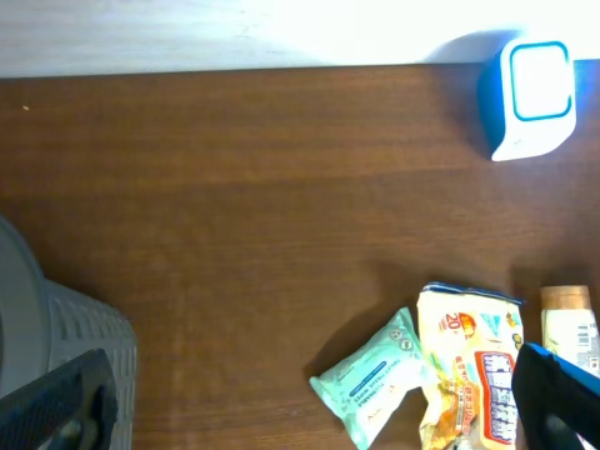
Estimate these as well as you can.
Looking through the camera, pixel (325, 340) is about eighteen inches away.
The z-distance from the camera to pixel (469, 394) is fifteen inches.
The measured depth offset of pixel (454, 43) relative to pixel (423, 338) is three inches.
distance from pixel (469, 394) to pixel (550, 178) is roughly twelve inches
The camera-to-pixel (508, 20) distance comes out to eighteen inches.
